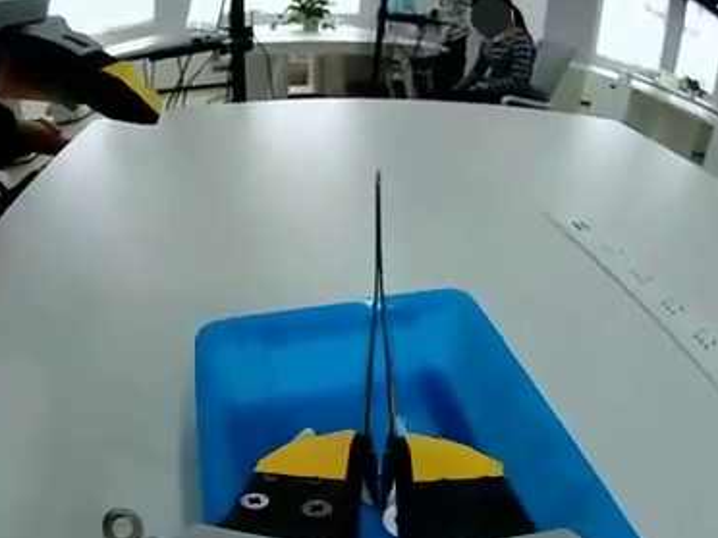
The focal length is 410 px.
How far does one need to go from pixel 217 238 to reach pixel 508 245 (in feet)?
0.767

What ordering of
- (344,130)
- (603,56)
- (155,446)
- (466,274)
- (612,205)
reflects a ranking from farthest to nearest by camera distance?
(603,56) → (344,130) → (612,205) → (466,274) → (155,446)

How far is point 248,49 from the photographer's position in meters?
0.830

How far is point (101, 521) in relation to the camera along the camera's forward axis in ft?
0.406

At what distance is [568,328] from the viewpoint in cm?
24.0

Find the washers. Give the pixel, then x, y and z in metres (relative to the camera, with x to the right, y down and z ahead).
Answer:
[118,535], at (-0.102, 0.112, 0.121)

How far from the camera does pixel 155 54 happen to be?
62.9 centimetres

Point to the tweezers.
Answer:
[381, 301]

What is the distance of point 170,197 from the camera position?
356 mm

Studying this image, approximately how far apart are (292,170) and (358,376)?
0.283m

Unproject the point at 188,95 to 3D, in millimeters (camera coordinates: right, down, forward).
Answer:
(-1732, -1710, 3567)

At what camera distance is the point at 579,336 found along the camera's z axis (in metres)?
0.234

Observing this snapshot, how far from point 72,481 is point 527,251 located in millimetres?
343

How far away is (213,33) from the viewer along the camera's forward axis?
66.1cm

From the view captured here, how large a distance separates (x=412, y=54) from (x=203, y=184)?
1.967m

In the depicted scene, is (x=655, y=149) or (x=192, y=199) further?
(x=655, y=149)

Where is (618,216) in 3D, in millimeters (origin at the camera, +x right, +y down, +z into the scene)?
(285, -55, 382)

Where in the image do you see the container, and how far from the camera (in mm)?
(246, 380), 171 mm

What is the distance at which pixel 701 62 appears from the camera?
11.712 feet

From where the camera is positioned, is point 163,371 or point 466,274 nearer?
point 163,371
